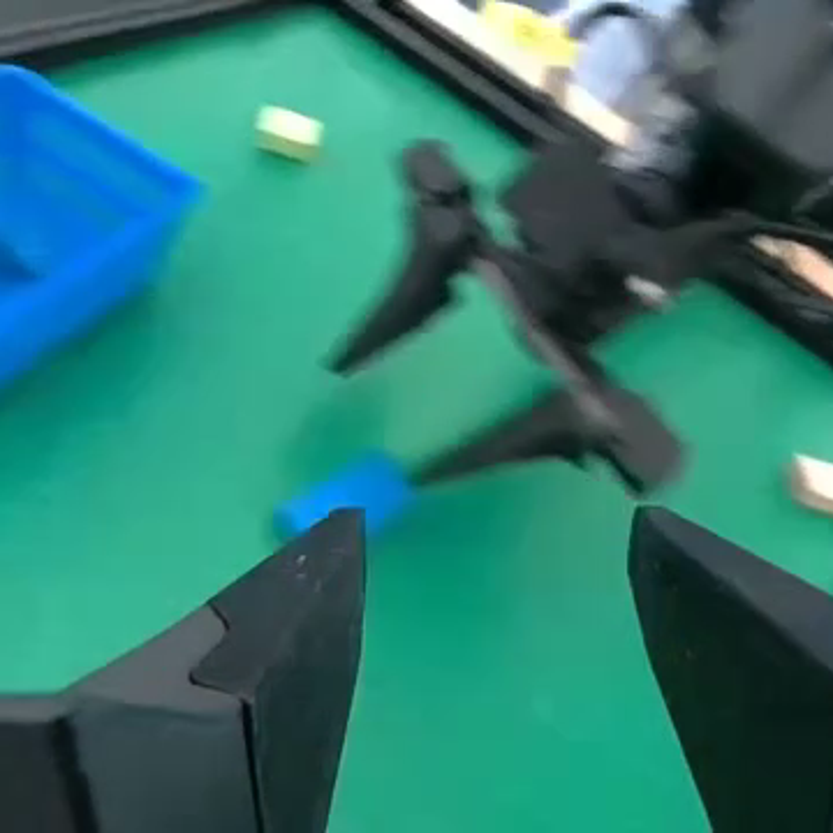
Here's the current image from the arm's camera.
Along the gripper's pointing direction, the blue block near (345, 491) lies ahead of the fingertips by 20 cm.
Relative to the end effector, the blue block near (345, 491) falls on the left.
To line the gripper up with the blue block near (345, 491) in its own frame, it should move 5 cm left and 9 cm down.
